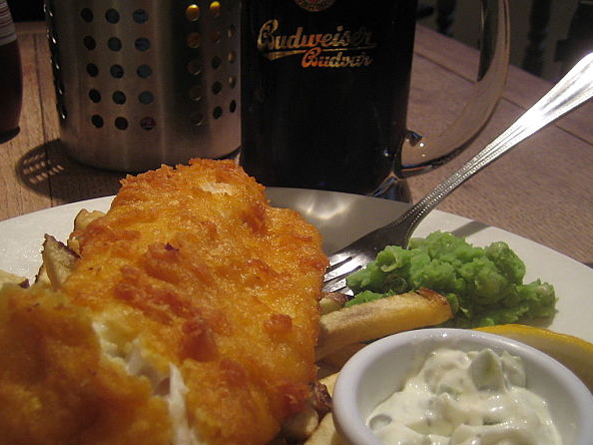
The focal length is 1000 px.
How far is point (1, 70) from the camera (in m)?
0.519
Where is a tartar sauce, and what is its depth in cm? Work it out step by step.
Pixel: (469, 416)
Endpoints: (377, 406), (557, 430)
Apparent size = √((557 - 377)² + (430 - 406)²) = 182 px
Actual size ≈ 5.3 cm
Distance from the camera = focal length · actual size / apparent size = 1000 · 5.3 / 182 = 29.1 cm
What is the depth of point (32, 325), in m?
0.267
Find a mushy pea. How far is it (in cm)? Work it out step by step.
Pixel: (457, 280)
Endpoints: (353, 274), (555, 296)
Apparent size = √((555 - 353)² + (296 - 274)²) = 203 px
Actual size ≈ 7.5 cm
Distance from the camera = focal length · actual size / apparent size = 1000 · 7.5 / 203 = 36.9 cm
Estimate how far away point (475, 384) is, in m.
0.300
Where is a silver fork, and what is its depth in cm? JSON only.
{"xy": [509, 138], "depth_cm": 42.9}
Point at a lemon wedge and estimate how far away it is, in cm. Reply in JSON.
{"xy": [589, 371], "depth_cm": 32.1}
